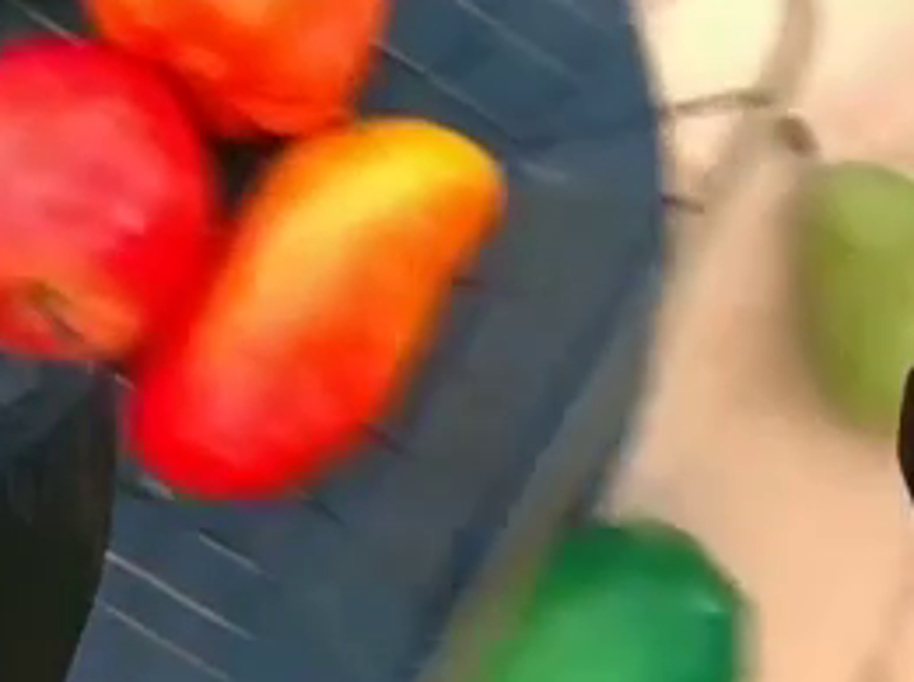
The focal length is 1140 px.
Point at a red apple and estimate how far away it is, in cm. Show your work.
Position in the image: (50, 208)
Edges: (26, 350), (82, 44)
Apparent size = √((82 − 26)² + (350 − 44)²) = 311 px
Real size ≈ 7.5 cm
Distance = focal length × real size ÷ apparent size = 1140 × 7.5 ÷ 311 = 27.5 cm
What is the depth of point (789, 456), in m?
0.37
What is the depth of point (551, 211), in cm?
35.8
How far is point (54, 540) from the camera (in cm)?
8.9
